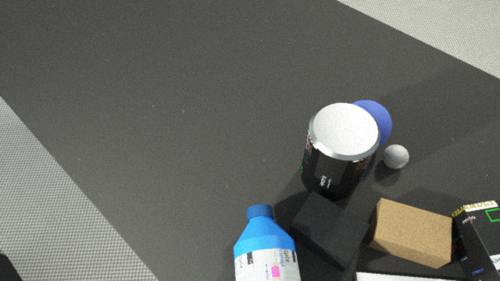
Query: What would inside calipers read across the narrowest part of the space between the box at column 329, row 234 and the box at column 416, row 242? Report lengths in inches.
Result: 0.3
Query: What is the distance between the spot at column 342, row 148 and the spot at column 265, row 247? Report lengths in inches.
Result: 4.9
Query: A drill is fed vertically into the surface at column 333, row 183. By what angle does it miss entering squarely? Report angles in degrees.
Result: 90
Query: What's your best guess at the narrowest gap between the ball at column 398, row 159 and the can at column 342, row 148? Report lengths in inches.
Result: 1.4
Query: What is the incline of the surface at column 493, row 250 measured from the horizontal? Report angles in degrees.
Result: 0
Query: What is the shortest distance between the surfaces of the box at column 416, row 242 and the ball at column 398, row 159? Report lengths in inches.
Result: 2.3
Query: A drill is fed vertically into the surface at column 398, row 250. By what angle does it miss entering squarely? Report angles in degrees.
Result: 90
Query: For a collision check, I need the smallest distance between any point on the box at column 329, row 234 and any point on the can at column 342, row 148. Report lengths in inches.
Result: 0.4
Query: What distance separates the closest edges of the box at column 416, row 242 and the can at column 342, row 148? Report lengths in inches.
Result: 1.2
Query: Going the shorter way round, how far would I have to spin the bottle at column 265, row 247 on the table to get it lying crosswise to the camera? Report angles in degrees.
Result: 84
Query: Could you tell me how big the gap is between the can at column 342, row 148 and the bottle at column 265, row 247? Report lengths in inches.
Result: 2.3
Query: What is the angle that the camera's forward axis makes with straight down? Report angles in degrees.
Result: 33
